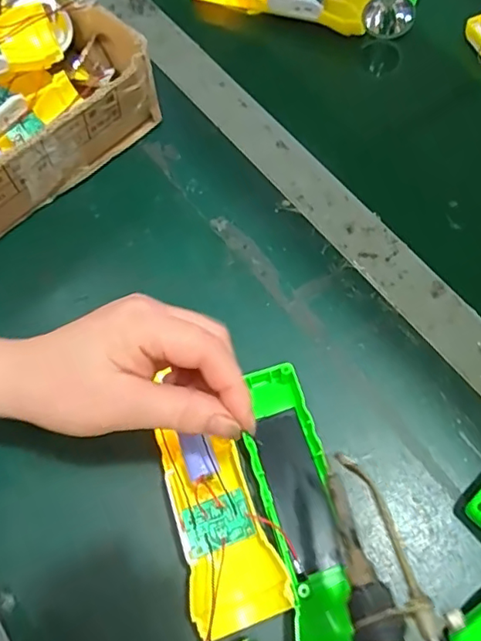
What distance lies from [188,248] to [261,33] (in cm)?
25.6

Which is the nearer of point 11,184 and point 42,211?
point 11,184

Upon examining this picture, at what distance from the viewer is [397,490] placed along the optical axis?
332 mm

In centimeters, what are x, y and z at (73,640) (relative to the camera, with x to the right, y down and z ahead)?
(-8.8, 16.9, 30.7)

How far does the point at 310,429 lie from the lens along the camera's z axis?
1.101 ft

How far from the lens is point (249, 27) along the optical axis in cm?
51.6

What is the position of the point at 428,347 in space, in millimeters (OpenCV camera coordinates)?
(125, 17, 366)

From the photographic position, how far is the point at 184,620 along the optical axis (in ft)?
1.009

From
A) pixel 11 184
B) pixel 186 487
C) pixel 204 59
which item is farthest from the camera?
pixel 204 59

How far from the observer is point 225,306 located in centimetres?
38.5

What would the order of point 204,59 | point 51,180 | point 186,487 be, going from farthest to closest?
1. point 204,59
2. point 51,180
3. point 186,487

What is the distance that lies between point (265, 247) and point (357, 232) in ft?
0.222

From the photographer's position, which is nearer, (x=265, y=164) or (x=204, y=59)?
(x=265, y=164)

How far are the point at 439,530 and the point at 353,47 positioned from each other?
408mm

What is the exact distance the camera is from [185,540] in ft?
1.002

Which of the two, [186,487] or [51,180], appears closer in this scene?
[186,487]

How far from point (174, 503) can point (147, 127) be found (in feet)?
0.939

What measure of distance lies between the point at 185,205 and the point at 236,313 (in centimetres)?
9.6

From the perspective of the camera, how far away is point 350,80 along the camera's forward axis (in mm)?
525

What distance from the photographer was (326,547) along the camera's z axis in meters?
0.312

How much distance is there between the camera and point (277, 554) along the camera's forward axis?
300 mm

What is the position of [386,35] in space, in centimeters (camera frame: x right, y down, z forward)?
(12.8, -25.0, 47.4)

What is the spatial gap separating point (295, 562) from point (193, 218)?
0.241 m
